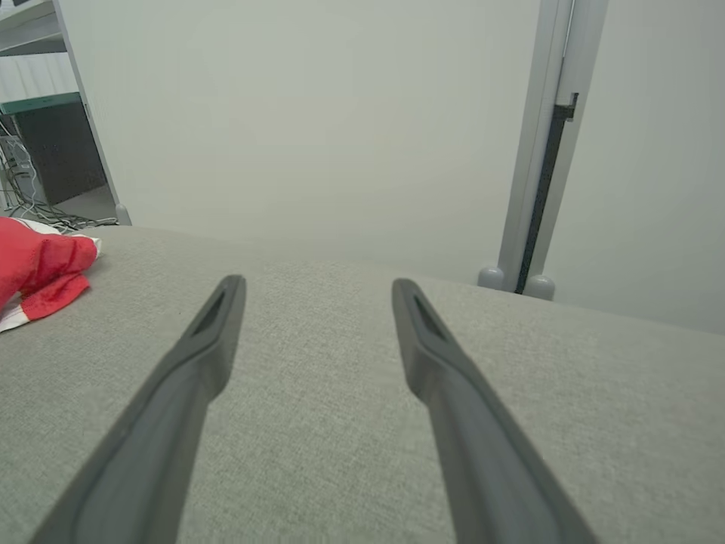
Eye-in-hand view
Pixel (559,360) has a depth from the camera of 10.1 in.
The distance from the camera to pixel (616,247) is 21.2 in.
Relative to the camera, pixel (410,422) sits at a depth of 8.0 in.
